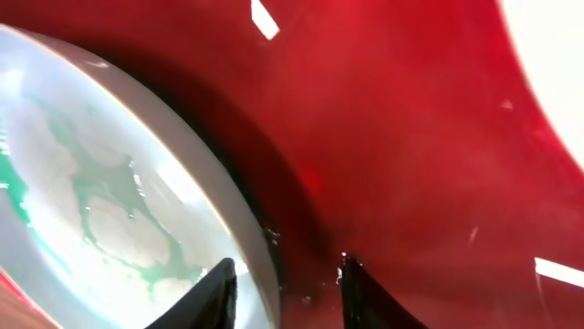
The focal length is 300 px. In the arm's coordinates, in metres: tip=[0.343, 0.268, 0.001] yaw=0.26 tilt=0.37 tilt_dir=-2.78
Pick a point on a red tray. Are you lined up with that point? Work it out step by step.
Red tray: pixel (411, 137)
Going straight down, the gripper lands at: (297, 255)
Offset right in the image ≈ 0.028 m
Offset up in the image ≈ 0.047 m
Image right, in the arm's axes = (cos(yaw), sin(yaw)) = (cos(0.26), sin(0.26)) = (0.966, 0.257)
Image up, in the arm's axes = (-sin(yaw), cos(yaw)) = (-0.257, 0.966)
Move = offset right * image right + offset up * image up = 0.028 * (0.966, 0.257) + 0.047 * (-0.257, 0.966) = (0.015, 0.053) m
Goal = tip + move = (0.343, 0.268) + (0.015, 0.053) = (0.358, 0.321) m
Length of the move = sqrt(0.015^2 + 0.053^2) = 0.055 m
Lined up (within 0.02 m)? 0.055 >= 0.02, so no
